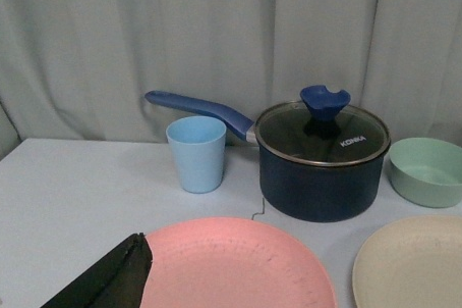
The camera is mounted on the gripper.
In standard image coordinates, is the x value of the cream plate at (417, 288) less than half the image width? no
Would the cream plate at (417, 288) mostly fit inside a crop of the image's right half? yes
